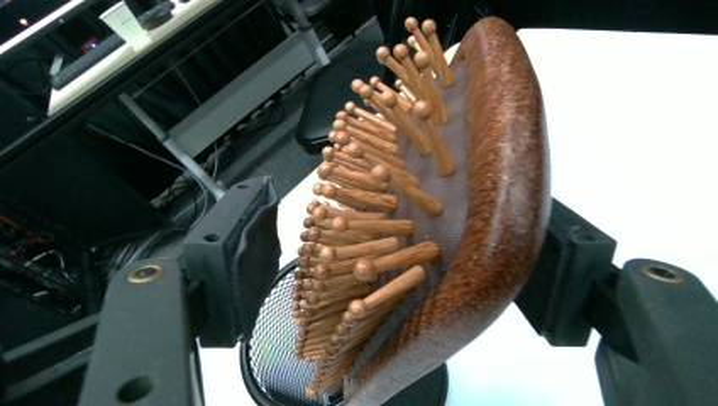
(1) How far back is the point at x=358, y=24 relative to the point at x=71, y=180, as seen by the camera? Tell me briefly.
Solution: My estimate is 0.83 meters.
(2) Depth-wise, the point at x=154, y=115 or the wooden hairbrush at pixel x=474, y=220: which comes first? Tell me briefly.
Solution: That would be the wooden hairbrush at pixel x=474, y=220.
